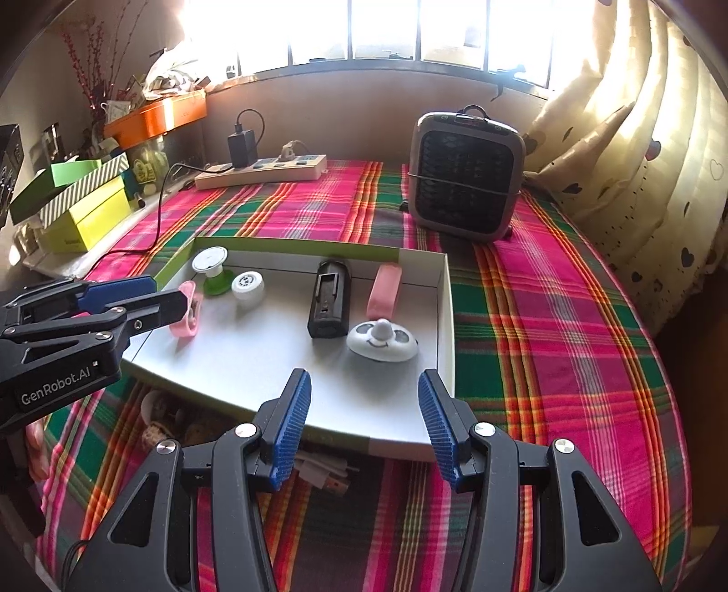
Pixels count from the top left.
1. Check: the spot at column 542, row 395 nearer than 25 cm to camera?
Yes.
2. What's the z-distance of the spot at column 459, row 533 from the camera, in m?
0.105 m.
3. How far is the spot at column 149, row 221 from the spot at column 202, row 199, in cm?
10.4 cm.
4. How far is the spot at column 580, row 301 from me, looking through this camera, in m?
0.223 m.
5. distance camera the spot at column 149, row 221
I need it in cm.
36.6 cm.
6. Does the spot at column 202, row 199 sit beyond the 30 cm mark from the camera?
Yes.
